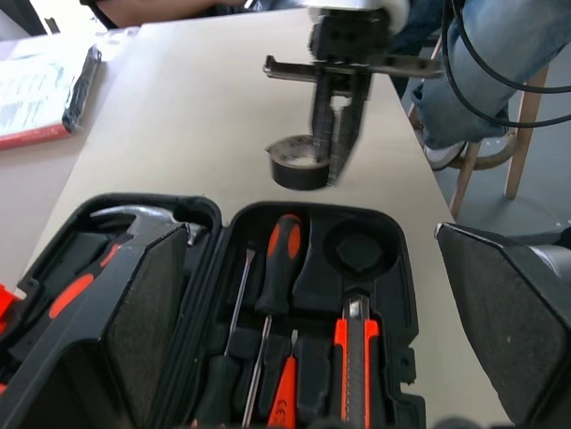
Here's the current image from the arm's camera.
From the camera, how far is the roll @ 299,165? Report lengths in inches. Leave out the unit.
11.4
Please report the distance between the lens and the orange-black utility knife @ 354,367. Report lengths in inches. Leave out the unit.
8.7
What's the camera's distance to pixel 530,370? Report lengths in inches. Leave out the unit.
2.6
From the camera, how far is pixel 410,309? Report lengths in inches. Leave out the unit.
9.6
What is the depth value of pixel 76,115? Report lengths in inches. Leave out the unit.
16.9
